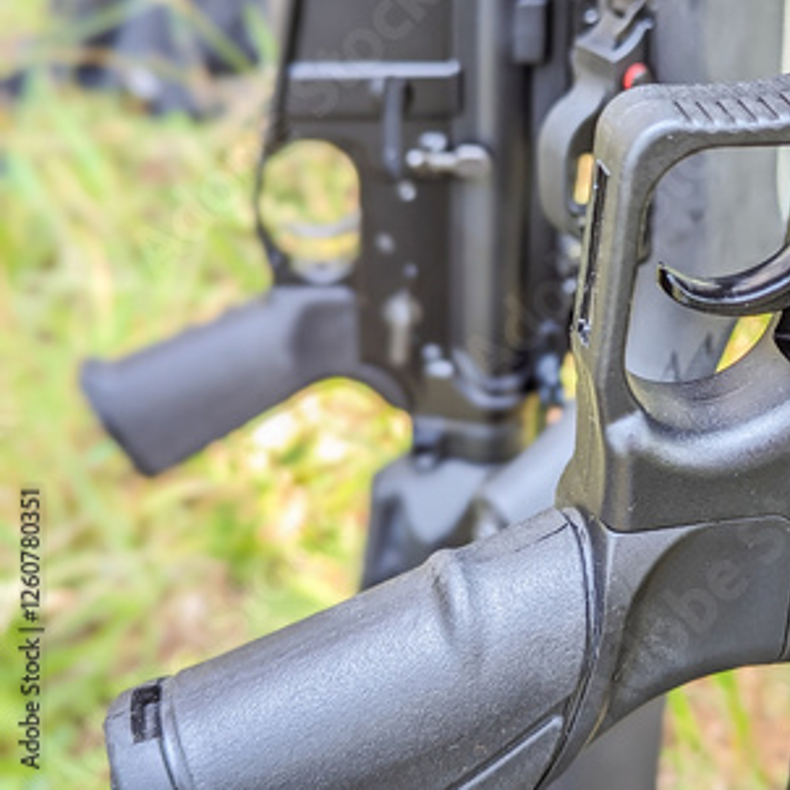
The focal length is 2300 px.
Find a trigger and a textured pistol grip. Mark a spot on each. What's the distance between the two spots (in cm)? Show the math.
Trigger: at (752, 283), depth ≈ 40.4 cm
Textured pistol grip: at (383, 684), depth ≈ 41.3 cm
Gap across the image ≈ 9.7 cm
Depth gap = 41.3 - 40.4 = 0.9 cm
Total distance = √(gap across the image² + depth gap²) = √(9.7² + 0.9²) = 9.7 cm
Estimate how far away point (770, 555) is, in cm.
42.6
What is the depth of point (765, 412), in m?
0.413
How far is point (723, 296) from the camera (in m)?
0.400
